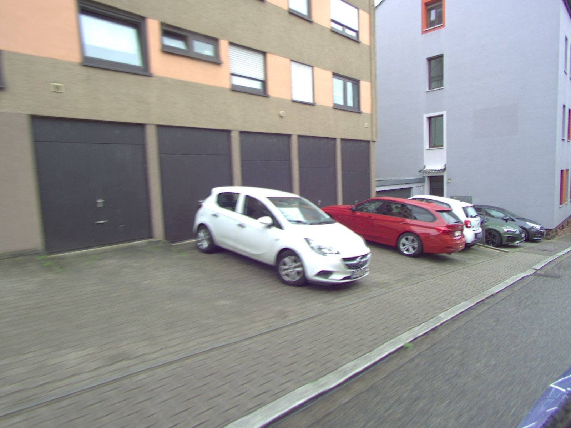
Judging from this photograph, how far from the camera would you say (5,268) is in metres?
5.62

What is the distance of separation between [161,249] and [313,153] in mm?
6696

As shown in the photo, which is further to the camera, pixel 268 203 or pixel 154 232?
pixel 154 232

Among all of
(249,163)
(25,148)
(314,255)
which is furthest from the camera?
(249,163)

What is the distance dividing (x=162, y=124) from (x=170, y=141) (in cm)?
42

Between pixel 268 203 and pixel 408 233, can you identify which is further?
pixel 408 233

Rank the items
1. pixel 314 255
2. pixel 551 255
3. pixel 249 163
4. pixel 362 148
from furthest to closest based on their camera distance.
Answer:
pixel 362 148, pixel 551 255, pixel 249 163, pixel 314 255

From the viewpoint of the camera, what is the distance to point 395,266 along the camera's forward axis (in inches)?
320

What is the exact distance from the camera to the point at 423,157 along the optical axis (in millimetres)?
21044

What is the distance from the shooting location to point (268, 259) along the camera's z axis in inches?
255

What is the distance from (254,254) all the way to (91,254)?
322cm

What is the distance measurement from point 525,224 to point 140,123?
53.2 ft

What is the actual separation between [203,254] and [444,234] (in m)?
5.98

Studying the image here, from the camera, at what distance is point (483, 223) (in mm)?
12961

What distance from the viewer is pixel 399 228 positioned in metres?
9.75

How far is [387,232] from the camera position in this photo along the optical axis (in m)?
9.99

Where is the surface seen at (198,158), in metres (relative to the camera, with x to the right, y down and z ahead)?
(-2.26, -1.38, 9.08)

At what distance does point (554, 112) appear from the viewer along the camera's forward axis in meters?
16.6

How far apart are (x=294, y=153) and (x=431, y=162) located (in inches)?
482

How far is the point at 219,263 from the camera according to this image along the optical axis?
689 centimetres

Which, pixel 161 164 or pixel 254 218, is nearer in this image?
pixel 254 218

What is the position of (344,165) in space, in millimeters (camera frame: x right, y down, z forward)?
(2293, -1836, 13902)

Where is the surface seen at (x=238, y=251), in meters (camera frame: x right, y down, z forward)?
(-0.94, 0.73, 7.12)
